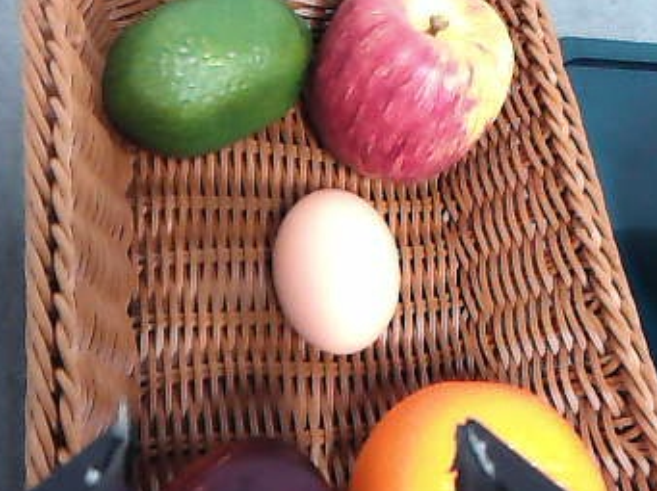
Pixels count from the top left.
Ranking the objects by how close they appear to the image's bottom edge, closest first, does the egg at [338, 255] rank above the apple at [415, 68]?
yes
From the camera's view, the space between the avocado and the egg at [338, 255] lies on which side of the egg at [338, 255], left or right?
left
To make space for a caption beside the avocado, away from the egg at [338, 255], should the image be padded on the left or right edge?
left
